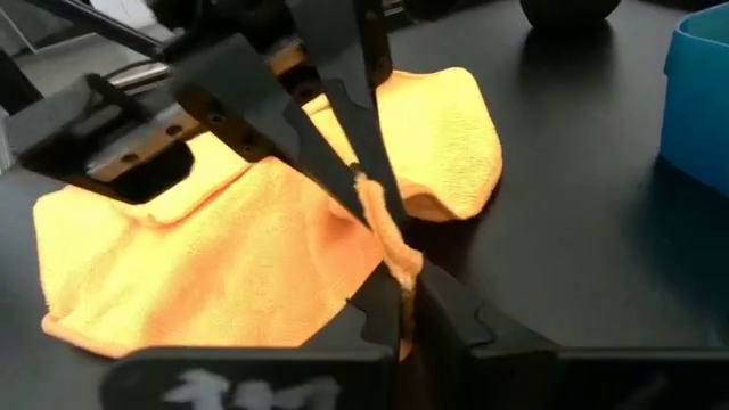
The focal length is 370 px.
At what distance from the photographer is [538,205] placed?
0.197 metres

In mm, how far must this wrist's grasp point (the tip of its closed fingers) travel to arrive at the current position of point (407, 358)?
61

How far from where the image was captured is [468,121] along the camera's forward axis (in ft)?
0.817

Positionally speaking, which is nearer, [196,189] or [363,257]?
[363,257]

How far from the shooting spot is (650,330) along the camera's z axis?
13.8 centimetres

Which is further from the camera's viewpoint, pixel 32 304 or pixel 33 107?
pixel 32 304

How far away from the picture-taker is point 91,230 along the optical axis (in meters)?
0.253

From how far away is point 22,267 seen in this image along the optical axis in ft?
0.844

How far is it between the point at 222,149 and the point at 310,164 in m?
0.203

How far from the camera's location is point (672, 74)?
0.569ft

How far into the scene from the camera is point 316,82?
140mm

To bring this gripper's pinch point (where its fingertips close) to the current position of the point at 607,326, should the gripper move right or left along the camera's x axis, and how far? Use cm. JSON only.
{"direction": "right", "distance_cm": 8.4}

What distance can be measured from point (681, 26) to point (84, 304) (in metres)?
0.337

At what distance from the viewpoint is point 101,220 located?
0.259 metres

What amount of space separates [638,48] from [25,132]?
1.288ft

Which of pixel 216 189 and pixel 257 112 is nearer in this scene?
pixel 257 112

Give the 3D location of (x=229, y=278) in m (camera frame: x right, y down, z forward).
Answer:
(-0.075, 0.039, 0.202)

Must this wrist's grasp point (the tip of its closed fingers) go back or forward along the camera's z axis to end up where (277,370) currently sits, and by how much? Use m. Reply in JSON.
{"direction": "back", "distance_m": 0.074}

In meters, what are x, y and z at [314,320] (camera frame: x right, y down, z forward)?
(-0.024, 0.053, 0.172)

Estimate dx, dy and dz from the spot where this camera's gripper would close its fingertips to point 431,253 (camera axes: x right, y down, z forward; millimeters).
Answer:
(22, 5, 80)

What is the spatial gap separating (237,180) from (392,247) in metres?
0.194

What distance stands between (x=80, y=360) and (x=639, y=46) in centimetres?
44.2

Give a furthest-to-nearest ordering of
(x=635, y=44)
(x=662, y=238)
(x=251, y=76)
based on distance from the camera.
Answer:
(x=635, y=44) → (x=662, y=238) → (x=251, y=76)

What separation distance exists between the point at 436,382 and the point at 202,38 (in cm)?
13.0

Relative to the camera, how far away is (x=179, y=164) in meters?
0.170

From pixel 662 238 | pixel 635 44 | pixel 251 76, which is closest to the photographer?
pixel 251 76

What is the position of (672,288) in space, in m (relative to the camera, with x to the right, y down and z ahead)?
(0.125, 0.033, 0.148)
